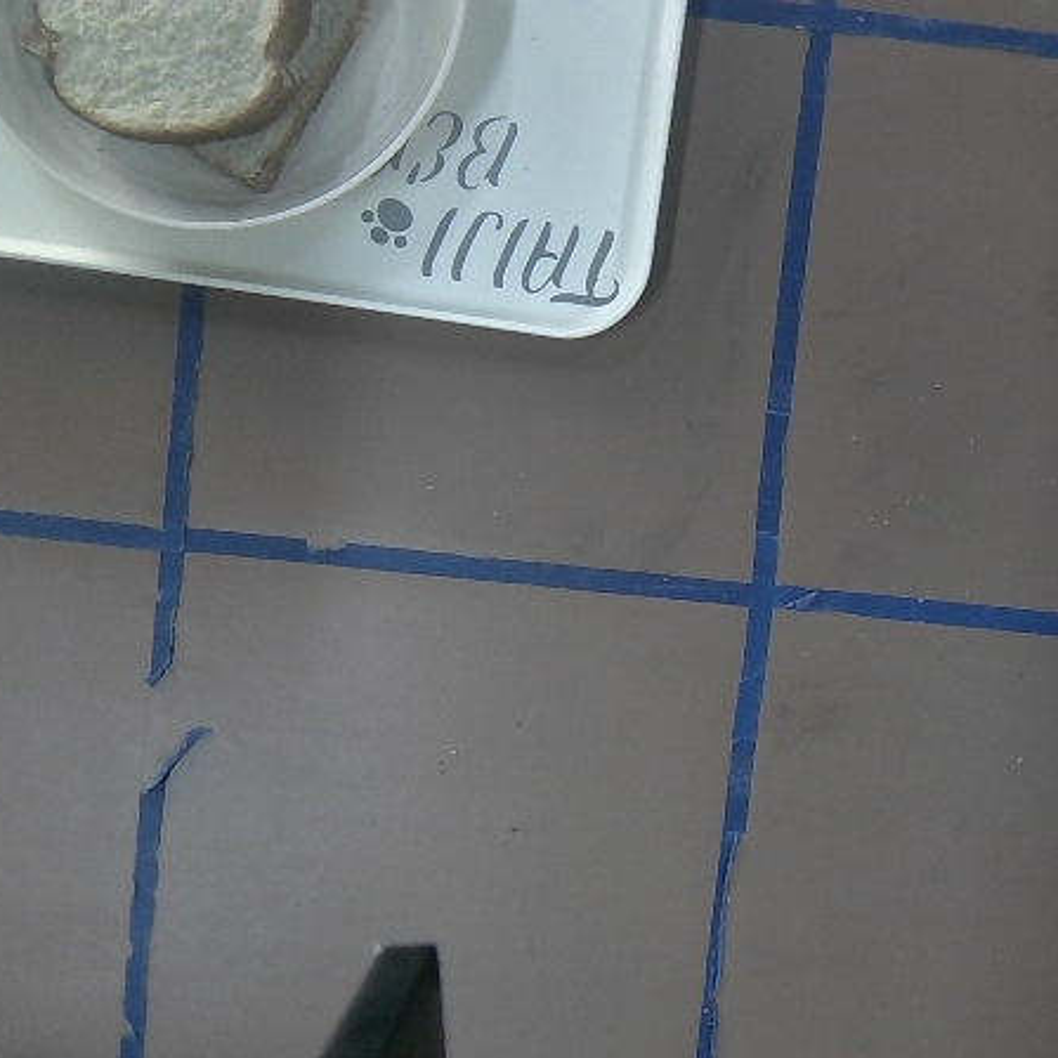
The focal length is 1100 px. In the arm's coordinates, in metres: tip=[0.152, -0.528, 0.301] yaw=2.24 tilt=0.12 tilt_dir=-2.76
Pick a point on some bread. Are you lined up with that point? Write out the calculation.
Bread: pixel (149, 69)
Going straight down, the gripper lands at: (695, 708)
Gap right in the picture: about -0.199 m
Gap up in the picture: about 0.251 m
Picture right, in the arm's axes = (cos(yaw), sin(yaw)) = (cos(2.24), sin(2.24)) = (-0.620, 0.784)
Picture up, in the arm's axes = (-sin(yaw), cos(yaw)) = (-0.784, -0.620)
Move = gap right * picture right + gap up * picture up = -0.199 * (-0.620, 0.784) + 0.251 * (-0.784, -0.620) = (-0.073, -0.312) m
Target = tip + move = (0.152, -0.528) + (-0.073, -0.312) = (0.079, -0.840) m
Distance to move = sqrt((-0.073)^2 + (-0.312)^2) = 0.320 m
Lined up (within 0.02 m)? 0.320 >= 0.02, so no
